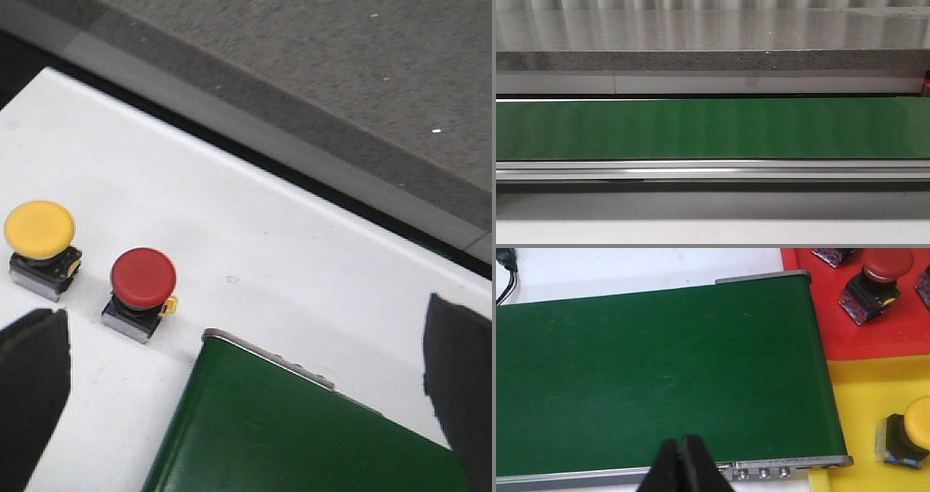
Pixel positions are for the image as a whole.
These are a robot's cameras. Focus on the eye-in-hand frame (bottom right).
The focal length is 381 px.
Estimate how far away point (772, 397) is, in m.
0.28
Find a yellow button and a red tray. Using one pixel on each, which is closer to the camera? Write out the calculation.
Yellow button: at (918, 423), depth: about 25.4 cm
Red tray: at (848, 335), depth: about 36.7 cm
Comparison: 25.4 < 36.7
Answer: yellow button
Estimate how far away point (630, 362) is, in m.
0.31
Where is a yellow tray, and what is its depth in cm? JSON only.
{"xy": [876, 451], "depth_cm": 31.8}
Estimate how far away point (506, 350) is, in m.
0.32
